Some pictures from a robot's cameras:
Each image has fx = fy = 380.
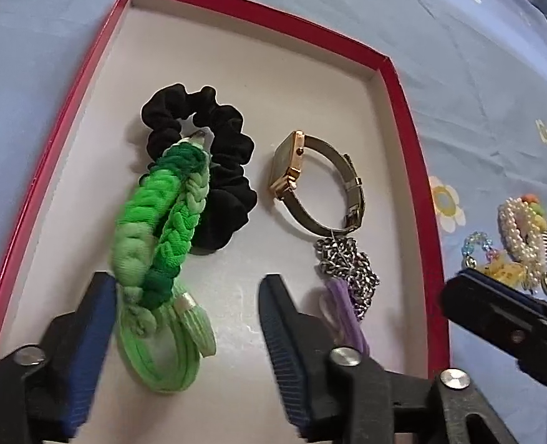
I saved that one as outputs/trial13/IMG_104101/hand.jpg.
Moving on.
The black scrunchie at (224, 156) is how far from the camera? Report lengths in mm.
approximately 192mm

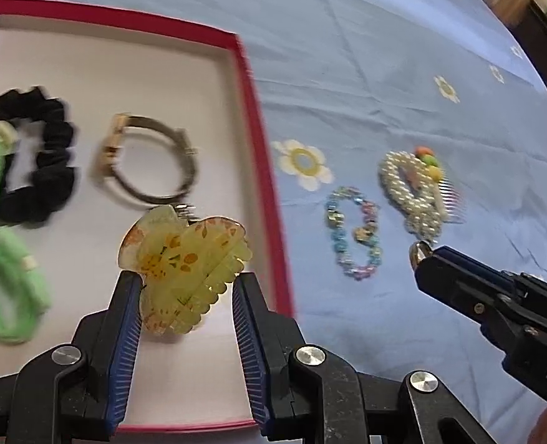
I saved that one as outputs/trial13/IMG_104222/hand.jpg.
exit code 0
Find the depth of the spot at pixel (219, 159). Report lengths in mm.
approximately 257mm

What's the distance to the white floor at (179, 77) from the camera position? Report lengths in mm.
approximately 277mm

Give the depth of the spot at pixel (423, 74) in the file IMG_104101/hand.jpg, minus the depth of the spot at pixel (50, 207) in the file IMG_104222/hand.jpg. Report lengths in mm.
165mm

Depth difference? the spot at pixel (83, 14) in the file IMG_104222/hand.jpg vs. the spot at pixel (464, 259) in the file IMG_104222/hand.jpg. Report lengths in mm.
approximately 48mm

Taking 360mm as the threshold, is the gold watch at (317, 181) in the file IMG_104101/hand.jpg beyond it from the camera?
no

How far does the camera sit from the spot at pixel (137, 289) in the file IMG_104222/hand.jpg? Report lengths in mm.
approximately 106mm

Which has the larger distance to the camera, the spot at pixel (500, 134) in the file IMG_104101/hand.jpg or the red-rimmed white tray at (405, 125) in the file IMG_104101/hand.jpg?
the spot at pixel (500, 134) in the file IMG_104101/hand.jpg

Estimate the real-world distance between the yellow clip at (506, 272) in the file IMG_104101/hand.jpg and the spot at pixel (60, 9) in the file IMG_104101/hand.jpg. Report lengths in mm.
approximately 367mm

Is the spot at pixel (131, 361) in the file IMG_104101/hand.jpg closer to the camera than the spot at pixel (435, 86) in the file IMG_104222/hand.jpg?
yes

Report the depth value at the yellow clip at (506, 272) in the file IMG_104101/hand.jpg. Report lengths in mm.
approximately 243mm

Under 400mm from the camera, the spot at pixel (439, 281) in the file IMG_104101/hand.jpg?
yes

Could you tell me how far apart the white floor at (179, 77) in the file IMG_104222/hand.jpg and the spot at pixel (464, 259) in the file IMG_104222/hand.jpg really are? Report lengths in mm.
approximately 237mm

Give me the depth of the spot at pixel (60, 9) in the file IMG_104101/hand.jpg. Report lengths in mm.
approximately 205mm

